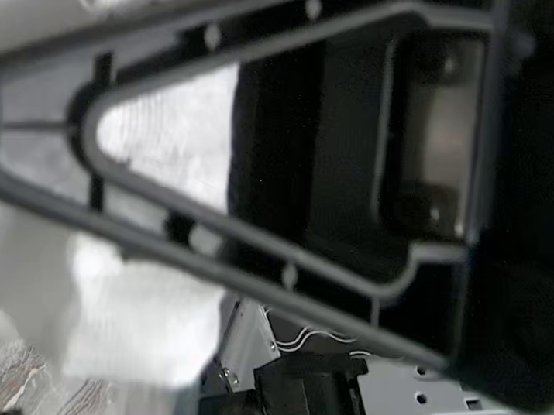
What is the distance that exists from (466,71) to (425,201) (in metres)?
0.020

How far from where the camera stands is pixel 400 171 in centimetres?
9.7

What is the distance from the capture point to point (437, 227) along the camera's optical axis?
9.5 cm

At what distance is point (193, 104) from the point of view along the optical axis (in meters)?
0.075

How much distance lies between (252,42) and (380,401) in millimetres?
365

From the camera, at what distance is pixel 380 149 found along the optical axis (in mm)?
94

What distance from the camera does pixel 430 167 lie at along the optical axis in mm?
96

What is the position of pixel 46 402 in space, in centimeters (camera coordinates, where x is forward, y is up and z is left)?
(30.9, -11.4, 14.2)

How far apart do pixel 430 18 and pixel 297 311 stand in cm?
4.6

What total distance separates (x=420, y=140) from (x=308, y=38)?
2.9 centimetres

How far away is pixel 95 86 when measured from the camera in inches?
2.49

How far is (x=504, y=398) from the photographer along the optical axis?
10.4 centimetres

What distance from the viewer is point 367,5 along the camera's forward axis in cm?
8.1

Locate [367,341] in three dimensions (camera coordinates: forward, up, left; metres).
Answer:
(0.094, -0.020, -0.013)

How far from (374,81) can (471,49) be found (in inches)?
0.57

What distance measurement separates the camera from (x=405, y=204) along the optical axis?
0.096 m

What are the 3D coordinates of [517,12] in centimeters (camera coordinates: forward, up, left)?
(9.5, 3.0, -3.7)
